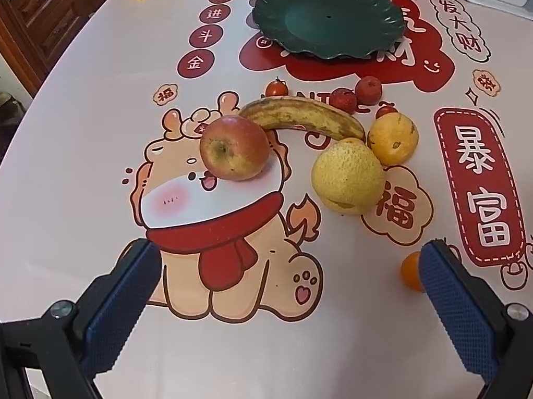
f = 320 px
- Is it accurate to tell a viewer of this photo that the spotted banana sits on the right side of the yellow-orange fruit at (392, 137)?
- no
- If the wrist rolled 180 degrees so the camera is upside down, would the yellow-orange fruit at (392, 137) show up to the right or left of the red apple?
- left
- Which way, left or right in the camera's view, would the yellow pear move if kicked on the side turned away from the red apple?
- left
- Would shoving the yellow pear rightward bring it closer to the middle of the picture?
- no
